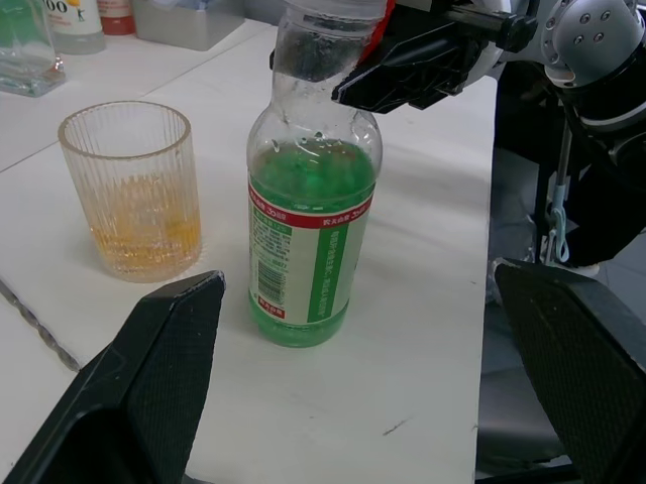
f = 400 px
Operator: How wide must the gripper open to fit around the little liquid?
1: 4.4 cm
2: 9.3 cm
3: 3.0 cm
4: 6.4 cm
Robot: 4
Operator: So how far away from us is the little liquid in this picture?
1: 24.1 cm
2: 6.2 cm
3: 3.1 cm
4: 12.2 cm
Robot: 1
